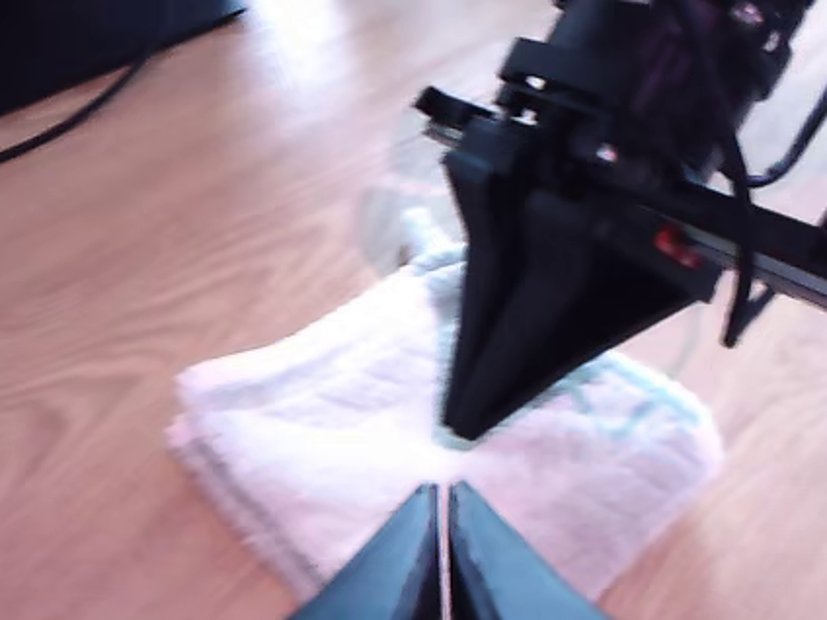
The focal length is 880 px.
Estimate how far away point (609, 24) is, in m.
0.239
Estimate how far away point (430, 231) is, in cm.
39.9
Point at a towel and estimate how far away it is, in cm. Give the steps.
Position in the image: (307, 433)
Endpoints: (317, 322), (597, 595)
Apparent span = sqrt((597 - 317)^2 + (595 - 322)^2) = 391 px
True span: about 14.0 cm
Distance from the camera = focal length * true span / apparent span = 880 * 14.0 / 391 = 31.5 cm
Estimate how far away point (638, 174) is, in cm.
23.5
